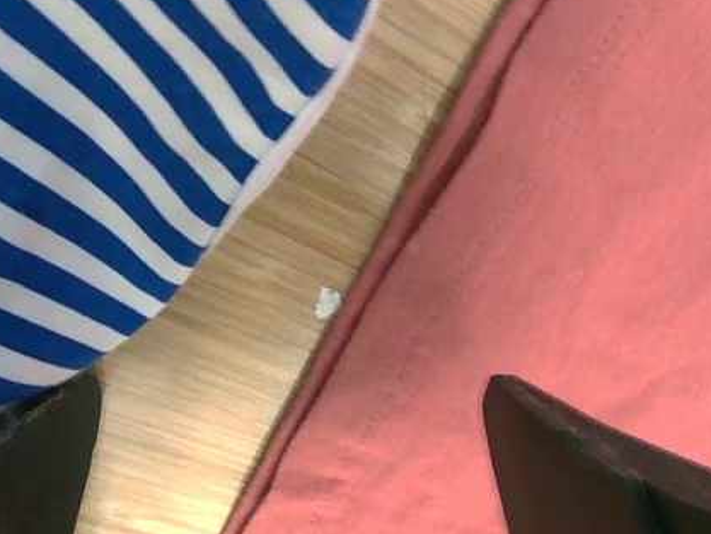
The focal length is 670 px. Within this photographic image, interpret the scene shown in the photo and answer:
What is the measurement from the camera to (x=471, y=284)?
0.16 metres

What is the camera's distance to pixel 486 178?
153mm

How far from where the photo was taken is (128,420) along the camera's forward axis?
0.15 m

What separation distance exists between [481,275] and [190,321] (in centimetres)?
6.9

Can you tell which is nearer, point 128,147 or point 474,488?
point 128,147

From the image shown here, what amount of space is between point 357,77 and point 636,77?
0.06 m

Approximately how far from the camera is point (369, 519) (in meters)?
0.18

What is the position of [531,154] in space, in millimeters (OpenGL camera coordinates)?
(39, 25, -154)

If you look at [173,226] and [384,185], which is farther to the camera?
[384,185]

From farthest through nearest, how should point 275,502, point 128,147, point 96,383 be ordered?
point 275,502 → point 96,383 → point 128,147

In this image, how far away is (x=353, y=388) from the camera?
0.16 meters

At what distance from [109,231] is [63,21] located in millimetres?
33

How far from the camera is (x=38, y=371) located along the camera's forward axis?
0.348 feet

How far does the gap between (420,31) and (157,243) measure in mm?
68

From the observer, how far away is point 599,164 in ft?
0.52

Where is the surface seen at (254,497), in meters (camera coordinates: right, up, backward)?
(-0.026, -0.059, -0.168)

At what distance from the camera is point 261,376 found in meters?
0.16

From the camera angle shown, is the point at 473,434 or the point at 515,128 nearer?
the point at 515,128

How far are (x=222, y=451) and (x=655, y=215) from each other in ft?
0.40

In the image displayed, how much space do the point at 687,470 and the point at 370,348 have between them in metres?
0.08

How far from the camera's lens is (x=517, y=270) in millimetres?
164

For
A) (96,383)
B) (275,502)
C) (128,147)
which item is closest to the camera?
(128,147)

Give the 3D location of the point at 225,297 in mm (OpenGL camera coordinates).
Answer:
(-29, -7, -148)
